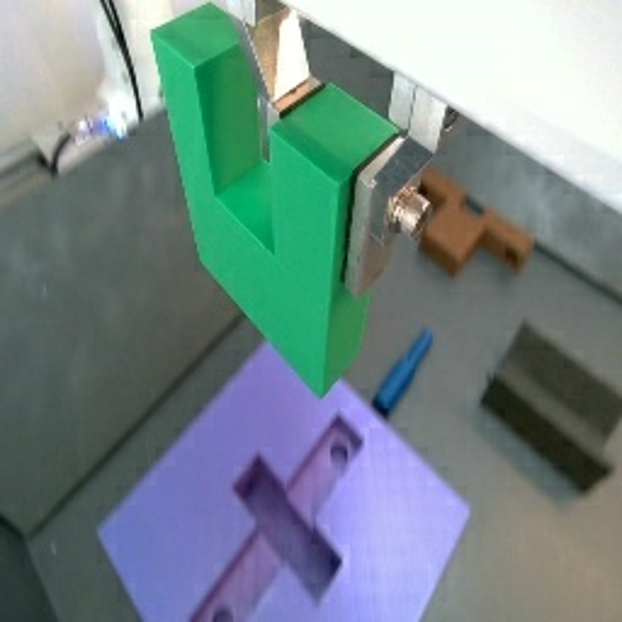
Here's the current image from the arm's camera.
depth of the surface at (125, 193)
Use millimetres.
413 millimetres
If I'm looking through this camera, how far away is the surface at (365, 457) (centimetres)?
35.2 centimetres
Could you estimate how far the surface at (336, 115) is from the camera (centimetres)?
13.3 centimetres
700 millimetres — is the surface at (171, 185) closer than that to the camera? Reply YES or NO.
YES
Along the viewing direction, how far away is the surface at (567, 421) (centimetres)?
41.8 centimetres
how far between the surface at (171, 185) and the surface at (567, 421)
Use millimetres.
490 millimetres
